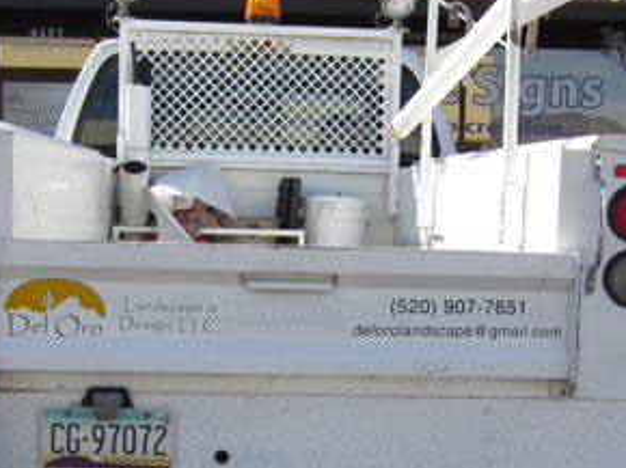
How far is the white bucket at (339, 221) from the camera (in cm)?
434.8
